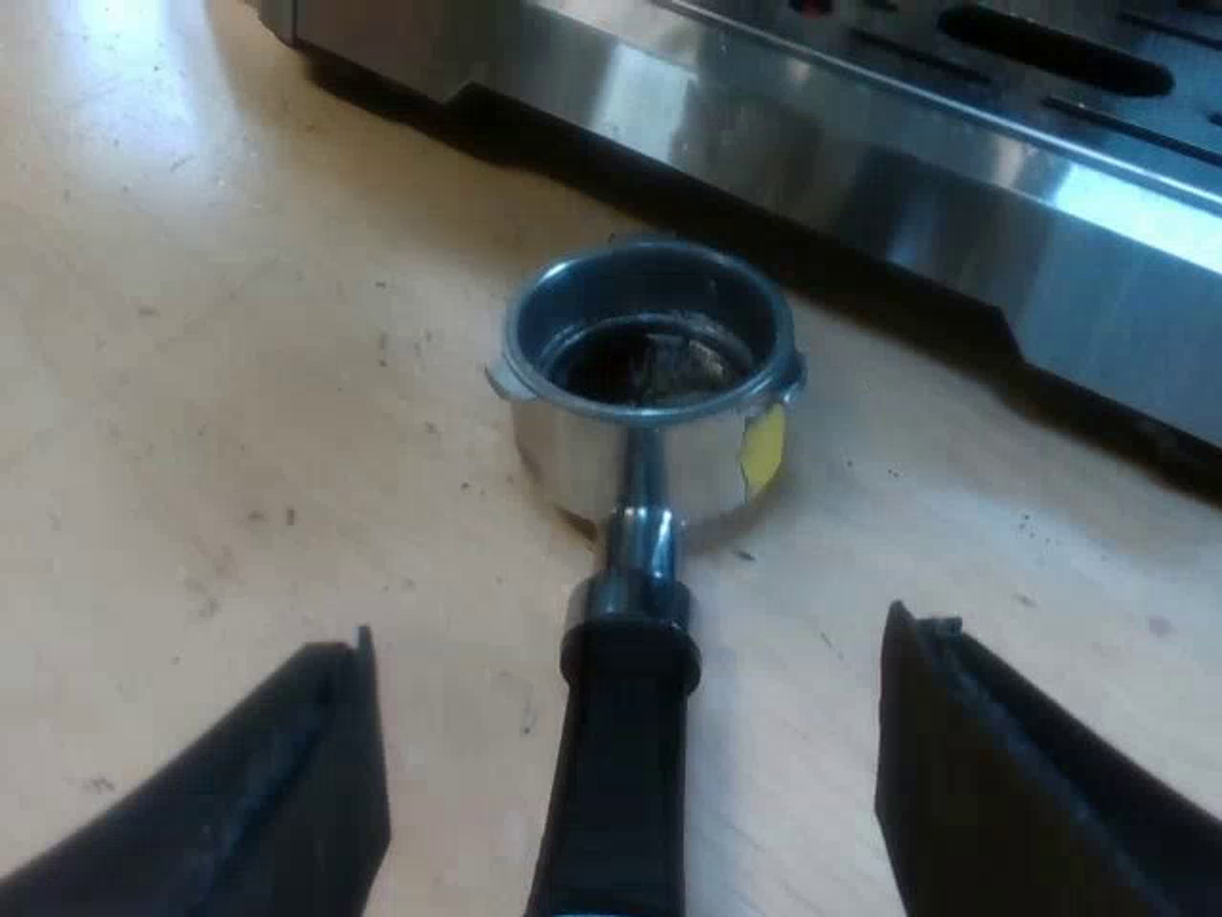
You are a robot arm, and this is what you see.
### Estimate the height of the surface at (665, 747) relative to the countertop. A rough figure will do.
Its height is 25 millimetres.

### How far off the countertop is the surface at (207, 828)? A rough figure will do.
It's 121 millimetres up.

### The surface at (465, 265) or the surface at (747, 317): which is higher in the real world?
It's the surface at (747, 317).

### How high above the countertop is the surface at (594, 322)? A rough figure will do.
It's 22 millimetres up.

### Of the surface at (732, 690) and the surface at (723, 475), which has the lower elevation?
It's the surface at (732, 690).

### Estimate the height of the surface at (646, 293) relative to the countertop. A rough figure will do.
It's 27 millimetres up.

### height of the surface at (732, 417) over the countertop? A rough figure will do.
It's 38 millimetres up.

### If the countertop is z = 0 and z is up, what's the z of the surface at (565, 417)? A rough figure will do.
It's 38 millimetres up.

